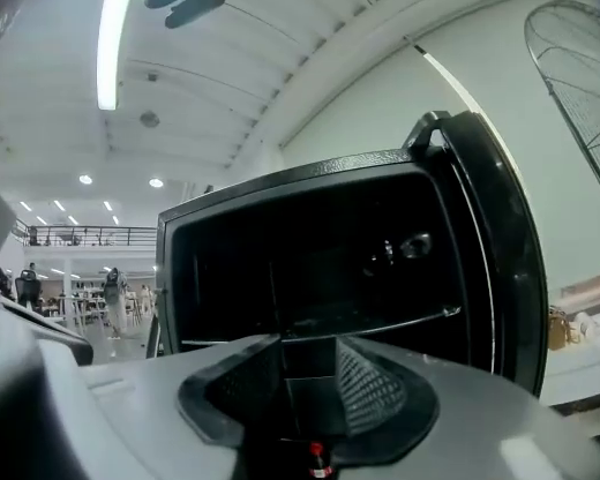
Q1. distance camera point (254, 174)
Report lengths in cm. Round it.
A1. 209 cm.

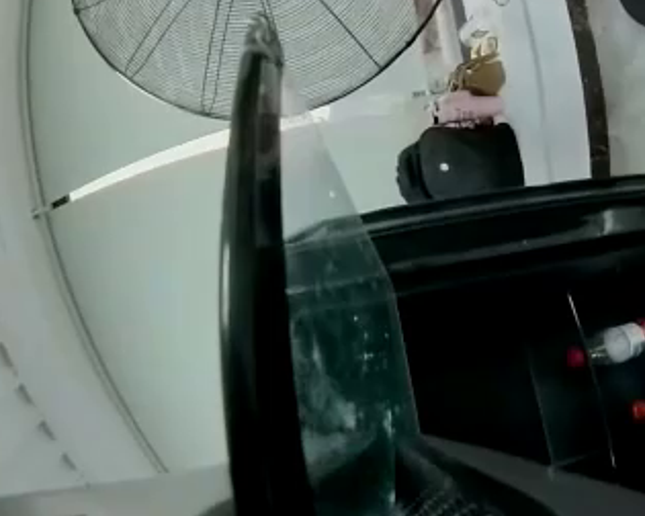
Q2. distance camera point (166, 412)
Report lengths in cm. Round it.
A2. 156 cm.

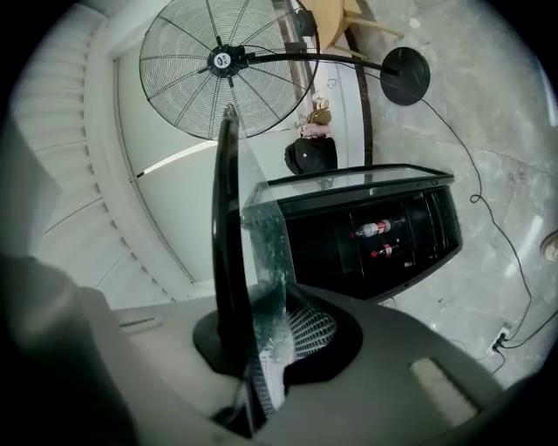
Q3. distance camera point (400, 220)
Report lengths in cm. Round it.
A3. 55 cm.

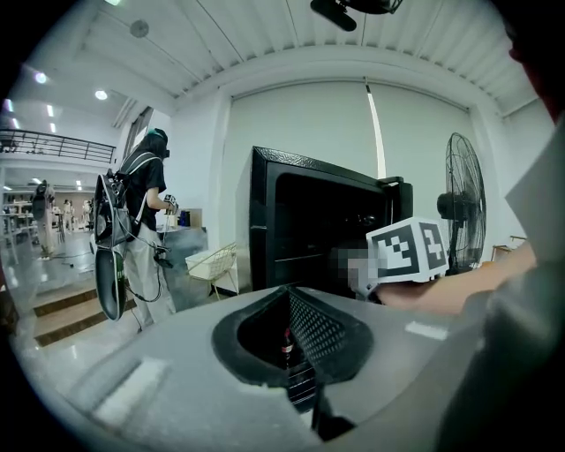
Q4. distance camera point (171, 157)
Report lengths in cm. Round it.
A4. 143 cm.

